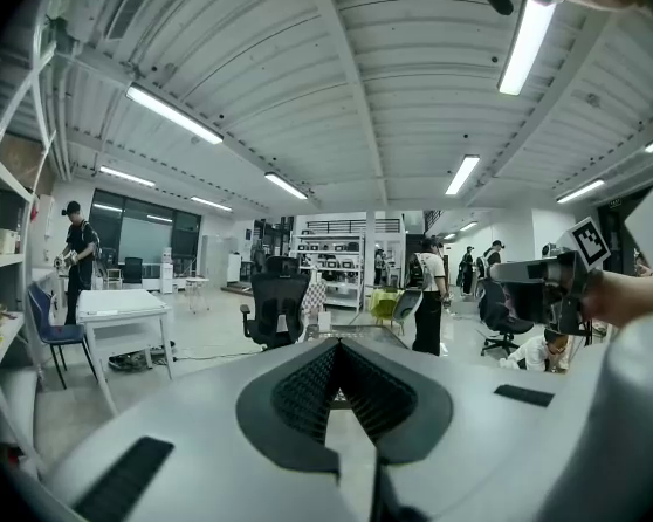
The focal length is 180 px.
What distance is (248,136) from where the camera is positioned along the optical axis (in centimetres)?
211.4

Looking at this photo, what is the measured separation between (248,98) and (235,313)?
3703 millimetres

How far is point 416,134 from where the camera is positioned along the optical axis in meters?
1.817

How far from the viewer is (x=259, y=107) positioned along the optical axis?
5.185 ft

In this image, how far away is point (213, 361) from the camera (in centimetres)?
168.4

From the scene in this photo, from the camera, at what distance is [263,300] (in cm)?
149.4

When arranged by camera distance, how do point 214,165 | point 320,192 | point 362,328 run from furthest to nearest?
point 320,192 > point 214,165 > point 362,328

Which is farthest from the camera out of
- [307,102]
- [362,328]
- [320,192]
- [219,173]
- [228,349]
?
[320,192]

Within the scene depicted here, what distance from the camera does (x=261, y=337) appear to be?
145.8 cm

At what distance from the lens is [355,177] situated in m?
3.220

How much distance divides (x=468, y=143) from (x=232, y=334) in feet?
14.727

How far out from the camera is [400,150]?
223.8cm

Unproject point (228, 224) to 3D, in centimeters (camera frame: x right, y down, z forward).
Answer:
(-341.6, -124.6, 569.1)

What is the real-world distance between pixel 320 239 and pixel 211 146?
3.257 metres

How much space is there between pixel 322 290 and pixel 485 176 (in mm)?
3771

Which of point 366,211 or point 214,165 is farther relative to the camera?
point 366,211

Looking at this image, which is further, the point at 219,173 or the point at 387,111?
the point at 219,173

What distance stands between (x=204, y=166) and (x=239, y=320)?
3059mm

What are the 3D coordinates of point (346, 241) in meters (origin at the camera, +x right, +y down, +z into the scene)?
(0.527, -0.501, 4.501)

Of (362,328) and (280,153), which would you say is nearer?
(362,328)

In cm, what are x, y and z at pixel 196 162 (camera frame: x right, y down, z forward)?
(-251.4, -182.3, 266.1)

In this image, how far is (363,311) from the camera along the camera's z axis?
13.450 ft

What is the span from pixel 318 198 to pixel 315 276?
2346 millimetres
